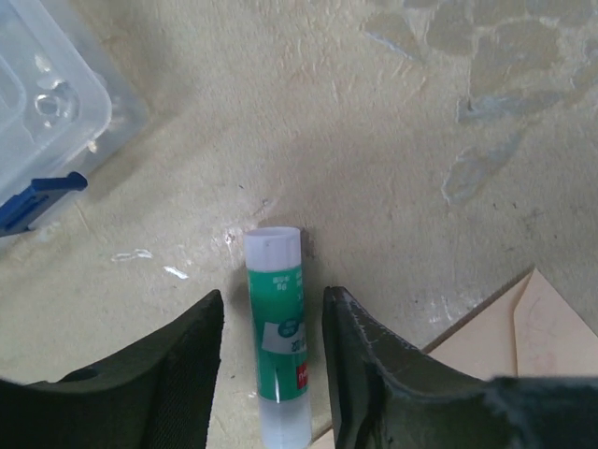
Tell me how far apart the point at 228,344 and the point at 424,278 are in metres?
0.081

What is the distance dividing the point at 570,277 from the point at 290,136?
0.112m

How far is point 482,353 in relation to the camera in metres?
0.148

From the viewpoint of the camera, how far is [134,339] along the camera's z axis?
6.52 inches

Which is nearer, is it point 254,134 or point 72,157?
point 72,157

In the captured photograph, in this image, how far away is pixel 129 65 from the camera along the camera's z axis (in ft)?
0.480

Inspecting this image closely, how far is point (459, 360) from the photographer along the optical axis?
0.149 meters

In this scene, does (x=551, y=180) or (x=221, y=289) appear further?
(x=221, y=289)

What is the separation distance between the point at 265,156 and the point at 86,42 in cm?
7.7

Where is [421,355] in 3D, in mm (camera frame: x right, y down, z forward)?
(26, 28, 85)

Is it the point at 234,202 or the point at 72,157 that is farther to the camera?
the point at 234,202

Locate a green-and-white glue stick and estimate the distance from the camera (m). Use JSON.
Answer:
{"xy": [279, 327], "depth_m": 0.136}

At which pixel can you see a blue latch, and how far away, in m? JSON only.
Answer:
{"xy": [25, 206], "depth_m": 0.116}

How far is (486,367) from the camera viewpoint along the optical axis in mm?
149

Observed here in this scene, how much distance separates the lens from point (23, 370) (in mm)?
175

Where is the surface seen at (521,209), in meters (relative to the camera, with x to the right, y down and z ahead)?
(0.078, -0.005, 0.139)

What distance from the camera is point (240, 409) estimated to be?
165mm

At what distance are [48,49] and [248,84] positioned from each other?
0.061m

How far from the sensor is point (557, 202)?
5.39 inches
